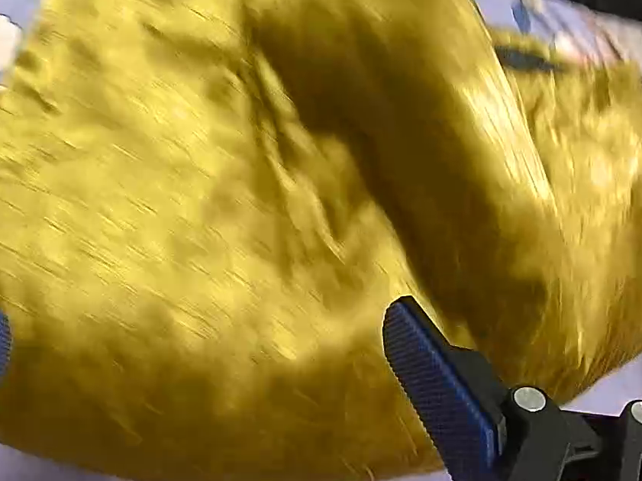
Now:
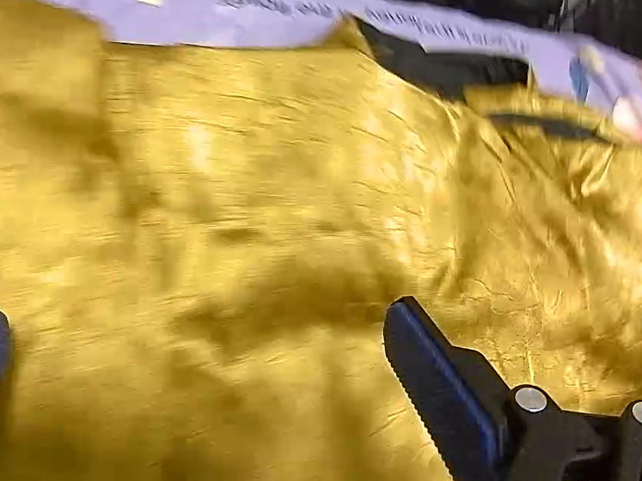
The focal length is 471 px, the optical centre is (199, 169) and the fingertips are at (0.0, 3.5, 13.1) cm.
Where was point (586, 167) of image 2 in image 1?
[540, 93]
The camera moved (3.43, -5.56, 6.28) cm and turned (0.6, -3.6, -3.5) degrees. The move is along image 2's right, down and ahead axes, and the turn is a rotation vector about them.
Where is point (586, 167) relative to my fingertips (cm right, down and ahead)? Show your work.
In image 1: (540, 93)
Lens distortion: too large to triangulate
Estimated depth ≈ 22.5 cm
Right of the camera ≈ 24.7 cm
Down from the camera ≈ -0.1 cm
From the fingertips = (right, down, depth) - fingertips = (24.7, -0.1, 22.5) - (0.0, 3.5, 13.1) = (24.7, -3.6, 9.4) cm
Between the fingers? no
